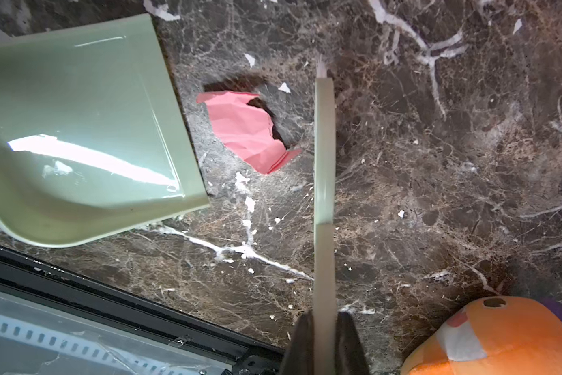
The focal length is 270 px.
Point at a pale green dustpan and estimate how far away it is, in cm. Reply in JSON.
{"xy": [61, 122], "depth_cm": 19.5}
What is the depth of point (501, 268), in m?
0.301
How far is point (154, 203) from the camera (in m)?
0.232
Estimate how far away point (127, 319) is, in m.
0.298
